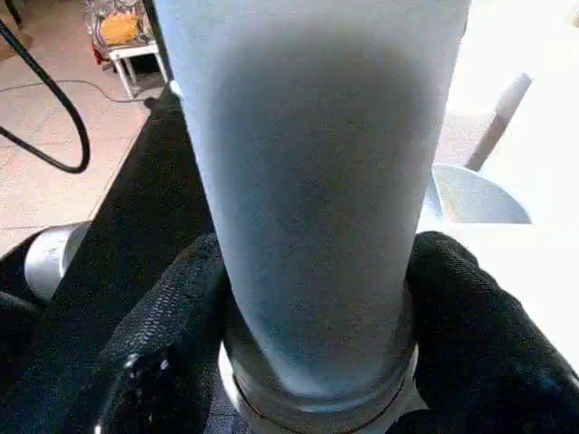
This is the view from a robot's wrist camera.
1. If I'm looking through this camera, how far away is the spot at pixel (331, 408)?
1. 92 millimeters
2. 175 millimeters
1.
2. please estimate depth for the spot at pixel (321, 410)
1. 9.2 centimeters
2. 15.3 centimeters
1.
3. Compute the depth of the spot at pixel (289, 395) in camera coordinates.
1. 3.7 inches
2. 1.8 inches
1.
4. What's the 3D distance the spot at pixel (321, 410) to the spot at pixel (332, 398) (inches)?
0.2 inches
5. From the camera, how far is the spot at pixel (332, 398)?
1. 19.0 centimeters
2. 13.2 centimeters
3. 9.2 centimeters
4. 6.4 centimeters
3.
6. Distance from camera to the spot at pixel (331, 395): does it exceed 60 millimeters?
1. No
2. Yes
2.
